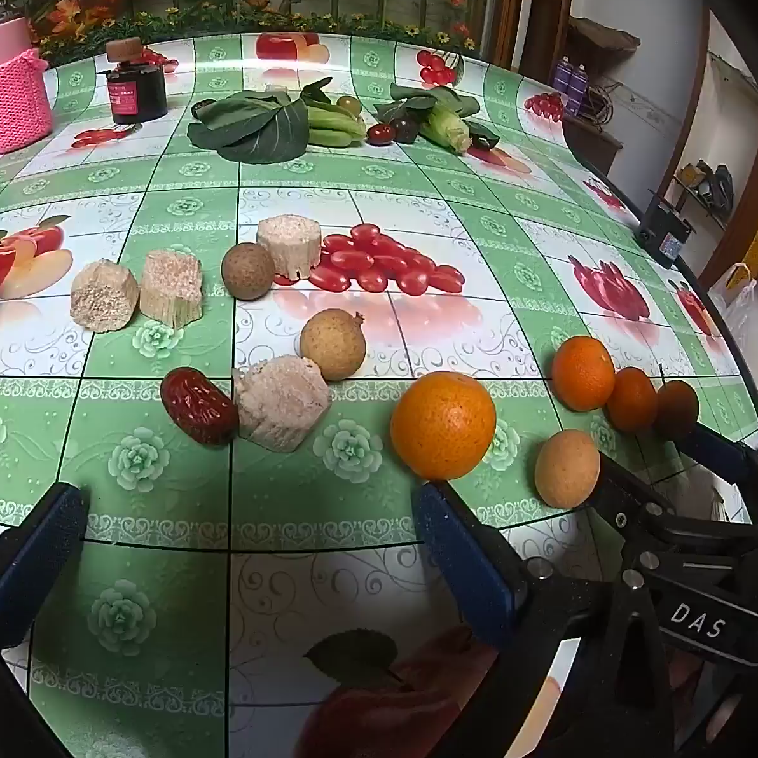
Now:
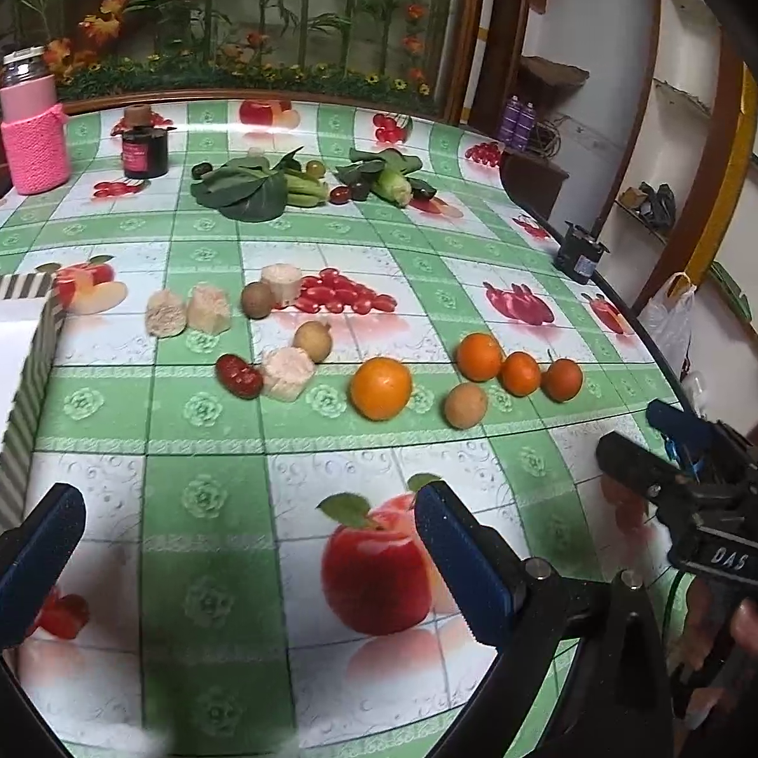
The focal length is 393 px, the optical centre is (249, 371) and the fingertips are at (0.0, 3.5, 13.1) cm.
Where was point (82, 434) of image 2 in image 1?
out of view
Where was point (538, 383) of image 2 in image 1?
[653, 414]
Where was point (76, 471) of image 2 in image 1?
out of view
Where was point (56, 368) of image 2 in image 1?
out of view
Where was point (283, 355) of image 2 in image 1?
[275, 373]
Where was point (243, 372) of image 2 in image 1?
[200, 406]
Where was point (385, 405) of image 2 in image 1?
[451, 457]
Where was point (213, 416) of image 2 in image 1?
[153, 474]
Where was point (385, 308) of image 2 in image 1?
[447, 287]
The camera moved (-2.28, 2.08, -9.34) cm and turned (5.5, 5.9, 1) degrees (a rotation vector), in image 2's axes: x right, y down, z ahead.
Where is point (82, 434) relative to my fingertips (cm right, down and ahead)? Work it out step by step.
In image 1: out of view, so can't triangulate
Depth ≈ 19.0 cm
Right of the camera ≈ -8.7 cm
Down from the camera ≈ 3.2 cm
Offset = (right, down, depth) - fingertips = (-8.7, 3.2, 19.0) - (0.0, 3.5, 13.1) = (-8.7, -0.3, 5.9) cm
If I closed now, would that point be between the fingertips? no
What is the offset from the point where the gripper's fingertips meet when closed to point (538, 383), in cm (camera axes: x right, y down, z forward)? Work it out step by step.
In image 1: (653, 414)
Lens distortion: too large to triangulate
Depth ≈ 21.6 cm
Right of the camera ≈ 19.9 cm
Down from the camera ≈ 0.8 cm
Offset = (right, down, depth) - fingertips = (19.9, 0.8, 21.6) - (0.0, 3.5, 13.1) = (19.9, -2.7, 8.5) cm
If I closed now, would that point be between the fingertips? no
